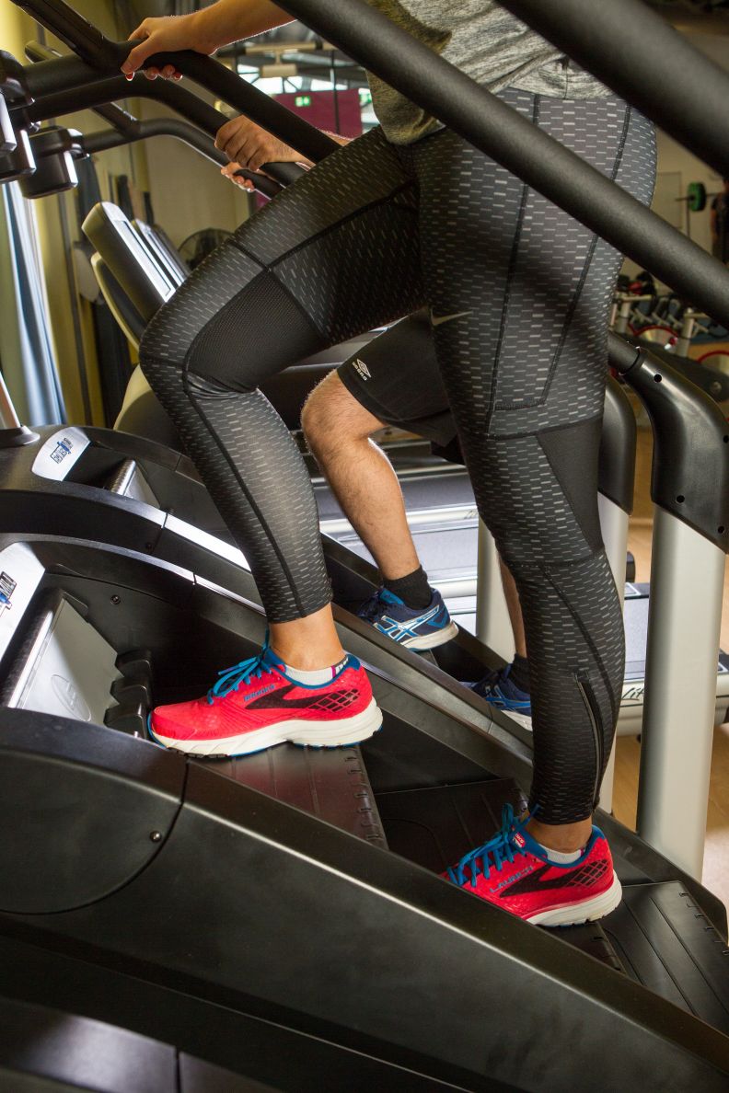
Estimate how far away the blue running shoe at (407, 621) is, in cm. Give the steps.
Edges: (362, 617), (454, 622)
Actual size across the line of sight ≈ 17.5 cm
Apparent size = √((454 - 362)² + (622 - 617)²) = 92 px
Focal length ≈ 960 px
Distance from the camera = focal length · actual size / apparent size = 960 · 17.5 / 92 = 182.6 cm
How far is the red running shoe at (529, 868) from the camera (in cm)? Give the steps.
Edges: (450, 868), (618, 907)
Actual size across the line of sight ≈ 19.2 cm
Apparent size = √((618 - 450)² + (907 - 868)²) = 172 px
Distance from the camera = focal length · actual size / apparent size = 960 · 19.2 / 172 = 107.2 cm
